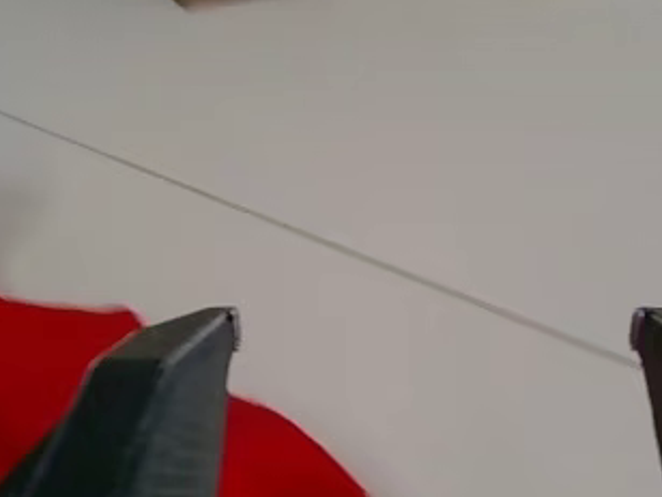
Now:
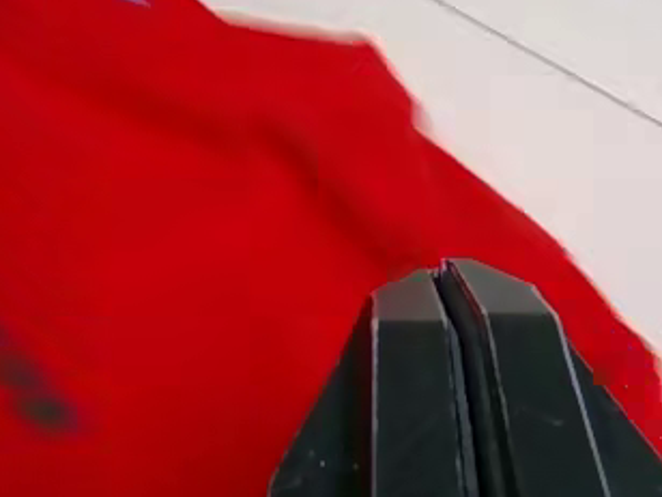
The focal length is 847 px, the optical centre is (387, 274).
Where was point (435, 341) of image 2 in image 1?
on the gripper
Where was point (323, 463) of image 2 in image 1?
on the gripper
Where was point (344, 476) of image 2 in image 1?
on the gripper
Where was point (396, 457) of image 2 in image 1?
on the gripper
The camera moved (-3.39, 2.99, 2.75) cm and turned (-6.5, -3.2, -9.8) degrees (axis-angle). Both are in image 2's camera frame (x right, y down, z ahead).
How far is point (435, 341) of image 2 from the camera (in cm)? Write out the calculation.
In image 1: it moves with the camera, so can't triangulate
Estimated depth ≈ 7.3 cm
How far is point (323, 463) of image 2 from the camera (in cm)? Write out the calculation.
In image 1: it moves with the camera, so can't triangulate
Estimated depth ≈ 6.5 cm
